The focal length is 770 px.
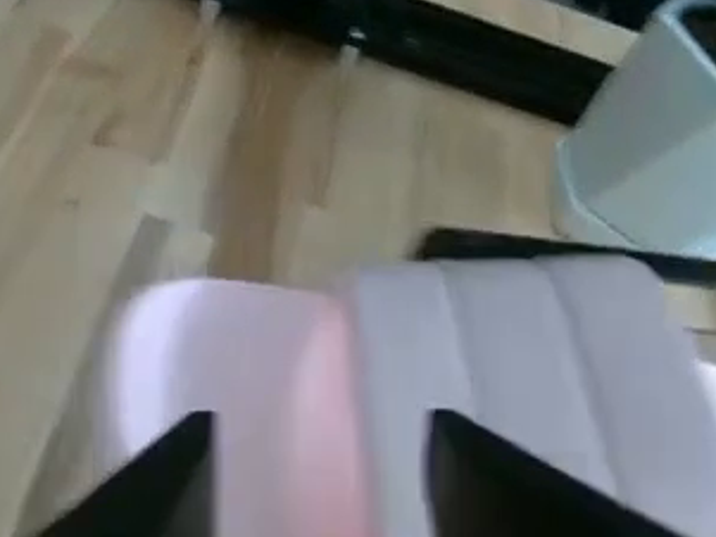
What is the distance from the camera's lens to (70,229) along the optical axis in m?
0.40

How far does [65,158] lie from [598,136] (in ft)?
1.09

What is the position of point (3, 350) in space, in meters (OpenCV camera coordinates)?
(-0.165, 0.038, 0.340)

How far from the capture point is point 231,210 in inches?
17.65

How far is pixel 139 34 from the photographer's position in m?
0.52

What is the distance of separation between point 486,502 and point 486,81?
1.822 feet

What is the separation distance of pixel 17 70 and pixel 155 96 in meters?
0.09

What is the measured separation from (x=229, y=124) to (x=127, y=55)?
0.283 ft

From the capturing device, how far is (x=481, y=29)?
2.105 ft

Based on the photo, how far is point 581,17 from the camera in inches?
29.36

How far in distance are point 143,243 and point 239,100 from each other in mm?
147

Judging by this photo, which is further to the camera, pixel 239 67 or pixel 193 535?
pixel 239 67

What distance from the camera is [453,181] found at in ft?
1.76

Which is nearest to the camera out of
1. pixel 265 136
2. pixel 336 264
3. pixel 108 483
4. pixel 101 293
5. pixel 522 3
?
pixel 108 483

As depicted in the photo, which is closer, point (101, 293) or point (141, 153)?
point (101, 293)

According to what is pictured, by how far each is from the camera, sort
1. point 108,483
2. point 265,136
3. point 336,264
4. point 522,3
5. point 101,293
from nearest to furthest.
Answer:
1. point 108,483
2. point 101,293
3. point 336,264
4. point 265,136
5. point 522,3

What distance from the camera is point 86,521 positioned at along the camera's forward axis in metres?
0.07

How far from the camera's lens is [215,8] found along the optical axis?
55.7 cm

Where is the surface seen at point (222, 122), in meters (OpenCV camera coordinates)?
(-0.088, -0.094, 0.494)

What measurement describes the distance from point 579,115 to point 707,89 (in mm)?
183

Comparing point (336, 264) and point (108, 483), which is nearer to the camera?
point (108, 483)

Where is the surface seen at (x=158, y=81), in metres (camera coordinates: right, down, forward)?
(-0.131, -0.122, 0.497)

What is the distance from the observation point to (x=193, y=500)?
79 mm
